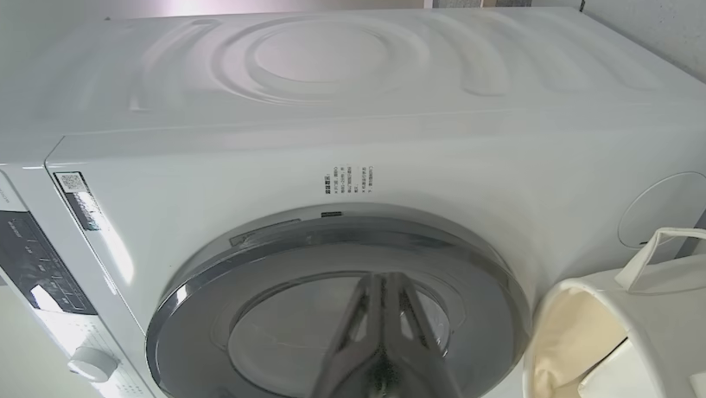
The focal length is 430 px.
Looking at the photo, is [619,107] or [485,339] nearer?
[619,107]

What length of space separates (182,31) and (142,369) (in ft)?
1.577

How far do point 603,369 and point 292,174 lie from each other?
0.534 m

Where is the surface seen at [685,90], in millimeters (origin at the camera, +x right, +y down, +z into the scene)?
(397, -131, 480)

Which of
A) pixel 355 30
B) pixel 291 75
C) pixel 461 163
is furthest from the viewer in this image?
pixel 355 30

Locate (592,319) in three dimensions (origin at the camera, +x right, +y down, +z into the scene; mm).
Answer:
(328, 166, 553)

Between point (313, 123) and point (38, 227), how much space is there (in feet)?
0.945

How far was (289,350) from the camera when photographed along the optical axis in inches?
24.42

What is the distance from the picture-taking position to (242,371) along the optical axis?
0.609 meters

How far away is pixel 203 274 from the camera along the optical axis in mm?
424

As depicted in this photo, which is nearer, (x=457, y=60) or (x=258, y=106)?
(x=258, y=106)

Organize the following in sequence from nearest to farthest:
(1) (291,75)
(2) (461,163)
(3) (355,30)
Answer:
(2) (461,163) < (1) (291,75) < (3) (355,30)

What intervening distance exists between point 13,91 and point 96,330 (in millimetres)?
296

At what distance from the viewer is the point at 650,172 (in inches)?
17.52

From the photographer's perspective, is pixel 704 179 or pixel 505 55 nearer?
pixel 704 179

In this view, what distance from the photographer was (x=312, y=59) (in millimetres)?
553

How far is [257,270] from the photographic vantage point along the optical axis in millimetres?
430

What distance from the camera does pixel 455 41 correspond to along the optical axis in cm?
61.4

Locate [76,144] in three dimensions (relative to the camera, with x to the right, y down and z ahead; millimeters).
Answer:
(-253, -50, 408)

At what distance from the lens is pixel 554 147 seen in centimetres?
41.3

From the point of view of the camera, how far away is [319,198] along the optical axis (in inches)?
16.79

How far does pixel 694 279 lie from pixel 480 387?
317mm

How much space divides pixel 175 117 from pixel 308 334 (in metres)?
0.338
